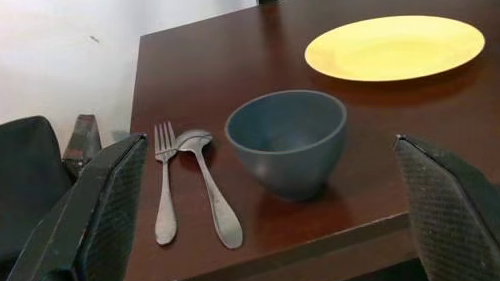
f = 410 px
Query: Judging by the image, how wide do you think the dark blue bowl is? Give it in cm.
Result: Close to 9.1cm.
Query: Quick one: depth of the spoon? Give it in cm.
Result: Around 34.2cm.
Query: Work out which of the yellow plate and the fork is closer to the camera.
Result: That would be the fork.
